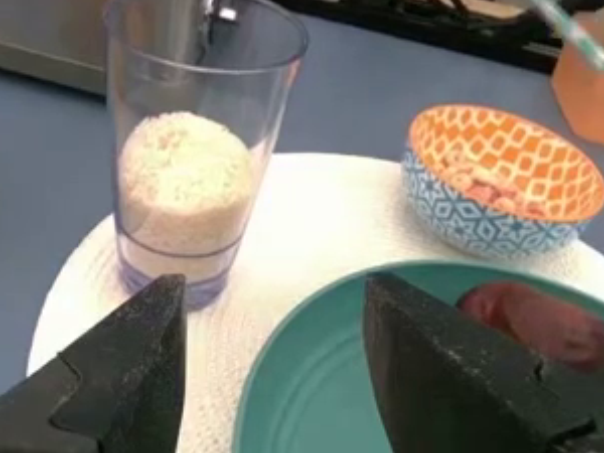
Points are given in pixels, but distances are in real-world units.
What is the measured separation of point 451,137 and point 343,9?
11.15 inches

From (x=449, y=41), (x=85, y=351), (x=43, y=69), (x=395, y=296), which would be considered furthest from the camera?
(x=449, y=41)

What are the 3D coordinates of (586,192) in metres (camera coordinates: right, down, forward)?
(0.172, -0.022, 0.425)

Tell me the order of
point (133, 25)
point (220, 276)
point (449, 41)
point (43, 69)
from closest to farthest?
point (133, 25)
point (220, 276)
point (43, 69)
point (449, 41)

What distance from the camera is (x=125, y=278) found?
340mm

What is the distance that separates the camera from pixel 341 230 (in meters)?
0.422

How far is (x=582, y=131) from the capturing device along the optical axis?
594 mm

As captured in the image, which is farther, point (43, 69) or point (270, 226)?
point (43, 69)

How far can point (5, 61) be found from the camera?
0.456 metres

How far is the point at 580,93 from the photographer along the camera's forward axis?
0.588 metres

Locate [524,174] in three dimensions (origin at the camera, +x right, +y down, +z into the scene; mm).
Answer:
(147, -36, 461)

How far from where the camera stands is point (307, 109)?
53.7cm

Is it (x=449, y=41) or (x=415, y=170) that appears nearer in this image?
(x=415, y=170)

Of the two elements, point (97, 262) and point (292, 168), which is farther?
point (292, 168)

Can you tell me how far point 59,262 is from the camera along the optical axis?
1.140 feet

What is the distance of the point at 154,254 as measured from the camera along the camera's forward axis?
0.310m

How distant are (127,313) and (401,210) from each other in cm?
37.9

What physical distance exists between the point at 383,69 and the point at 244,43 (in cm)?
34.5

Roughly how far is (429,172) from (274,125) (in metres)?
0.138

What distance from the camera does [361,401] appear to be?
12.31 inches

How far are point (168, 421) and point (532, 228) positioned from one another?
0.328m

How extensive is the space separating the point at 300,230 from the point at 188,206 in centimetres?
13.7

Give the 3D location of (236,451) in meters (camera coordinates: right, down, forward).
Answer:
(-0.025, 0.084, 0.245)
